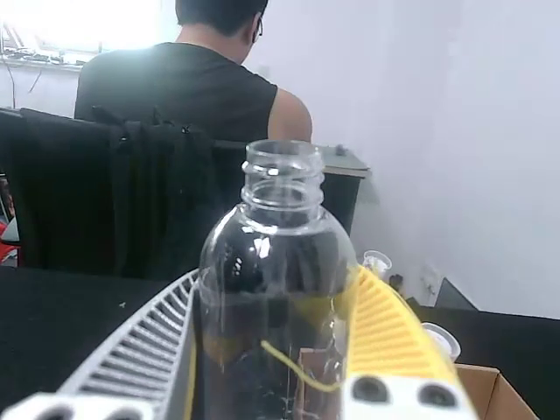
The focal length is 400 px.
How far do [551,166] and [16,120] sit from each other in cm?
108.0

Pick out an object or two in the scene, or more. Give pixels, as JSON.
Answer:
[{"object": "clear open-necked plastic bottle", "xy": [275, 290]}]

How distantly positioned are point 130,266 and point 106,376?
54.4 cm

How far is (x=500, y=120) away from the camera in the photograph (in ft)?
3.710

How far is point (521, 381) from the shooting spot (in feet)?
1.288

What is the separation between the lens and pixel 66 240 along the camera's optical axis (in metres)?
0.625

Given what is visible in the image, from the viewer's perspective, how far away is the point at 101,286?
45.9cm

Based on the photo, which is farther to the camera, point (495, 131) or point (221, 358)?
point (495, 131)

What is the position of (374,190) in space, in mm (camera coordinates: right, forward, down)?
(475, 1794, -63)

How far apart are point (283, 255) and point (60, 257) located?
25.49 inches

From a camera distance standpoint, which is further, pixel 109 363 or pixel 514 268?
pixel 514 268

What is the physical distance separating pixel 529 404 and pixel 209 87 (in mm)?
590

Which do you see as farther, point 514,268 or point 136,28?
point 136,28

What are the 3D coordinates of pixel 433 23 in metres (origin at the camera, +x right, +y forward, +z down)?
(0.625, 1.525, -0.691)

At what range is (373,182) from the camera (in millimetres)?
1796

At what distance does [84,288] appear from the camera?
0.450 m

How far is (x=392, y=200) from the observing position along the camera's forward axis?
1746 mm

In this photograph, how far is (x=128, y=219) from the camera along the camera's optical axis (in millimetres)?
568
